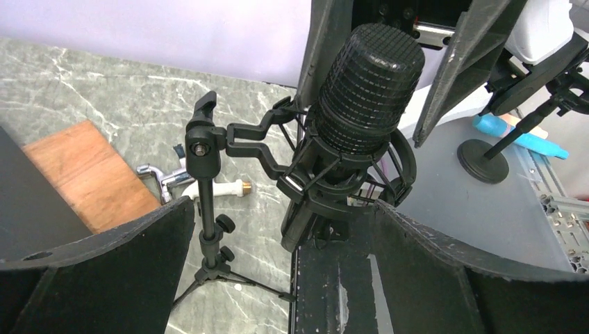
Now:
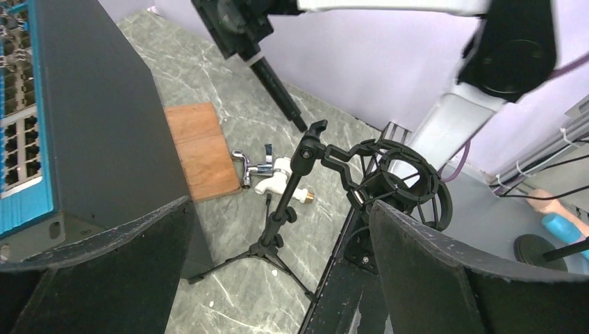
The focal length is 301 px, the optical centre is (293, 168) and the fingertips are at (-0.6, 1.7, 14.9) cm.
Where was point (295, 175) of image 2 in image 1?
[201, 181]
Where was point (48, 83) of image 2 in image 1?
out of view
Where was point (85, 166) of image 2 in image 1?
out of view
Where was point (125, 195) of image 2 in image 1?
out of view
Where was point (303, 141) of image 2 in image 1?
[189, 132]
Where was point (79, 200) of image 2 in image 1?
out of view
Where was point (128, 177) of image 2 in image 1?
out of view
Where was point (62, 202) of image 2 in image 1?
out of view
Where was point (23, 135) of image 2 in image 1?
out of view
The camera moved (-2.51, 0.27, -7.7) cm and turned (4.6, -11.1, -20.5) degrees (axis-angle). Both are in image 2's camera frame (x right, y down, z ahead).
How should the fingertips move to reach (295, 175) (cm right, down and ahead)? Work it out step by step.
Same point in image 1: (201, 181)
Lens distortion: small
Corrected for the turn = (201, 181) rotated by (-4.6, 11.1, 20.5) degrees = (258, 182)
Shift in x = 258 - 295 = -37 px
Pixels from centre = 258 - 293 = -35 px
Depth = (focal length × move right - pixels from centre × move ahead) / shift = (301 × (-2.51) - (-35) × (-7.7)) / (-37) = (-755.51 - 269.5) / (-37) = -1025.01 / (-37) = 27.7 cm
Right of the camera = (x - centre x) × depth / focal length = (295 - 293) × 27.7 / 301 = 0.2 cm
Down from the camera = (y - centre y) × depth / focal length = (175 - 168) × 27.7 / 301 = 0.6 cm
From the fingertips = (right, down, depth) - fingertips = (0.2, 0.6, 27.7) - (-0.6, 1.7, 14.9) = (0.8, -1.1, 12.8) cm
Between the fingers? no
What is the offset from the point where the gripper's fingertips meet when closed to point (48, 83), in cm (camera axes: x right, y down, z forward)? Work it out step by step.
Same point in image 1: out of view, so can't triangulate
Estimated depth ≈ 24.0 cm
Right of the camera ≈ -19.9 cm
Down from the camera ≈ -6.9 cm
From the fingertips = (right, down, depth) - fingertips = (-19.9, -6.9, 24.0) - (-0.6, 1.7, 14.9) = (-19.3, -8.6, 9.1) cm
Between the fingers? no
